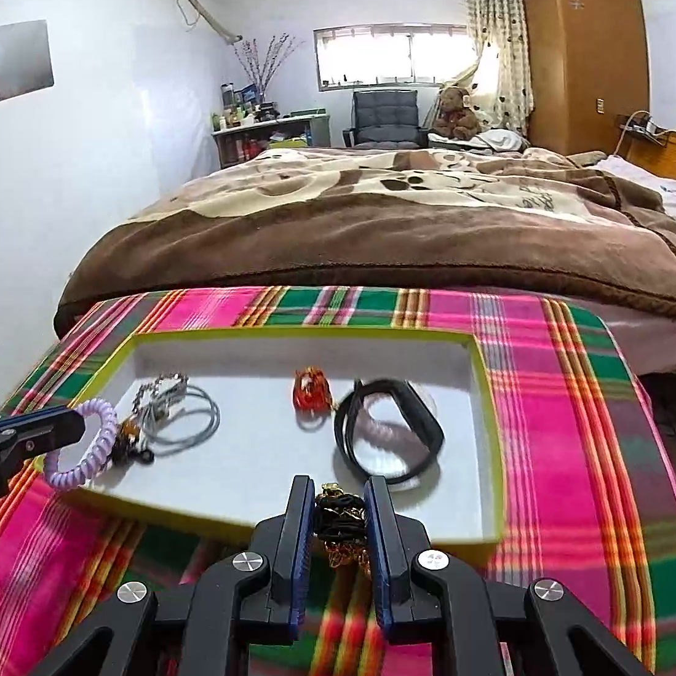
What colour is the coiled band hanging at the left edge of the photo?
Light purple
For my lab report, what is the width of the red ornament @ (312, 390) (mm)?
26 mm.
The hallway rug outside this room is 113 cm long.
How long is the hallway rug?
The hallway rug is 113 cm long.
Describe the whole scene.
A gripper holds a small dark and gold item over a table with a plaid cloth. A shallow box on the table holds a black wristband and some small trinkets. Behind it are a bed, a chair and a window.
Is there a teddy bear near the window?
Yes, a teddy bear is sitting near the window.
